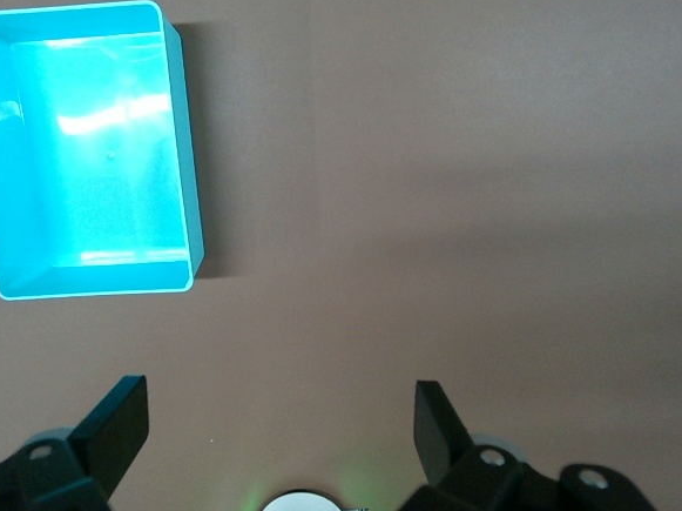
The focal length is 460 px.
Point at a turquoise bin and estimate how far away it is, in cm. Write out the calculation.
Location: (183, 159)
Edge pixels: (56, 8), (88, 295)
Size in the image = √((88 - 56)² + (295 - 8)²) = 289 px
Real size ≈ 32.4 cm
Depth = focal length · real size / size in the image = 460 · 32.4 / 289 = 51.6 cm
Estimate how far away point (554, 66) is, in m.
0.58
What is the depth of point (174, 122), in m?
0.52
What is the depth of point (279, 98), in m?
0.59
